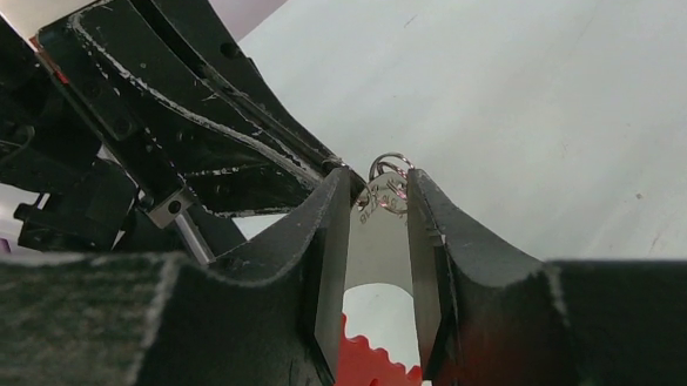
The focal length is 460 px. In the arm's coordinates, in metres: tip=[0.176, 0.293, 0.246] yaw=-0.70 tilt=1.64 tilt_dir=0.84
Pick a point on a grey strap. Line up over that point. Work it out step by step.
Grey strap: at (382, 237)
Spot straight below the gripper: (518, 374)
Offset right in the picture ≈ -0.014 m
Offset up in the picture ≈ 0.003 m
Picture right, in the arm's axes = (cos(yaw), sin(yaw)) = (cos(-0.70), sin(-0.70)) = (0.765, -0.644)
Picture up, in the arm's axes = (-sin(yaw), cos(yaw)) = (0.644, 0.765)
Move = offset right × picture right + offset up × picture up = -0.014 × (0.765, -0.644) + 0.003 × (0.644, 0.765) = (-0.009, 0.011) m
Goal = tip + move = (0.176, 0.293) + (-0.009, 0.011) = (0.167, 0.304) m
Length of the move = √((-0.009)² + 0.011²) = 0.014 m
Lined up before moving (within 0.02 m)? 0.014 < 0.02, so yes
